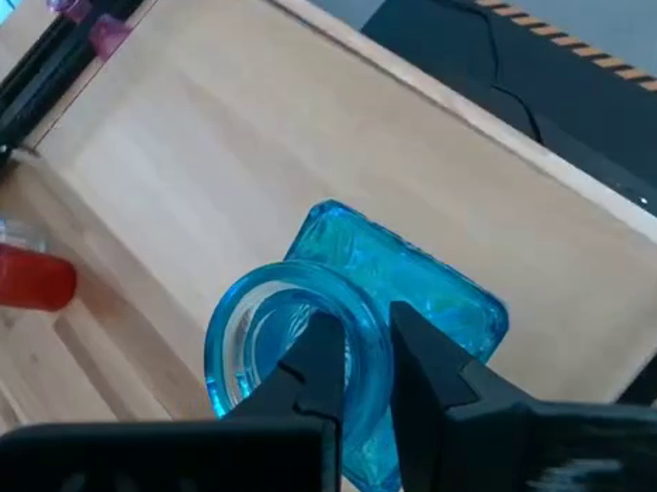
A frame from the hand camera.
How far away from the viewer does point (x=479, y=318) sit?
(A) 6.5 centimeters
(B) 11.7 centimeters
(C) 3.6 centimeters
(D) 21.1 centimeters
(B) 11.7 centimeters
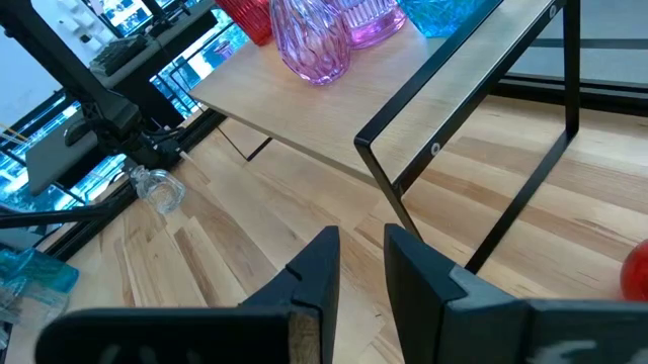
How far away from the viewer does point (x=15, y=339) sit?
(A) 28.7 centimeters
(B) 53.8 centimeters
(B) 53.8 centimeters
